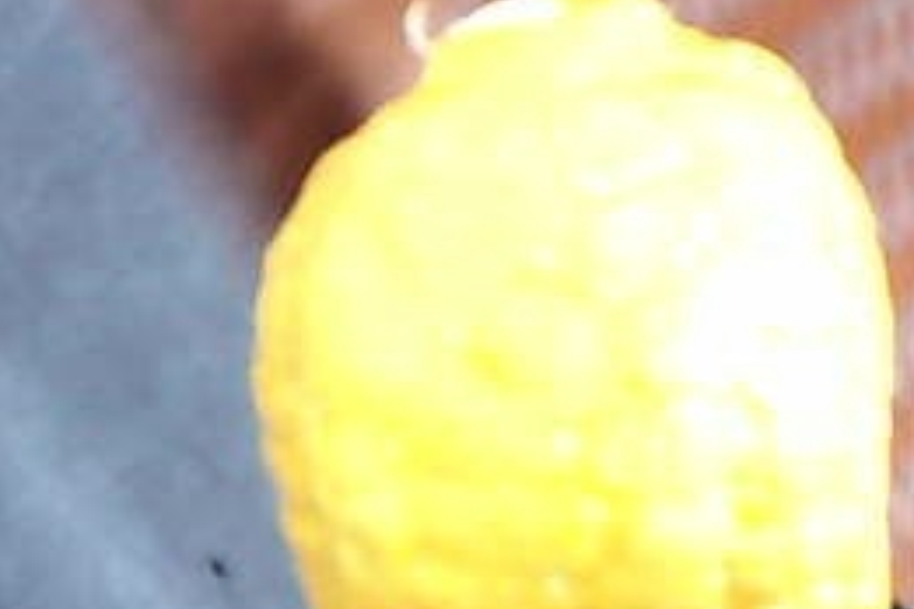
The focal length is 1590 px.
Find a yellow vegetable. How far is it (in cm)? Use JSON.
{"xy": [576, 369], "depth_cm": 9.3}
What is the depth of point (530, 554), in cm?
9.5
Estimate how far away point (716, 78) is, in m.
0.101
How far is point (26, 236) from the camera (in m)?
0.367
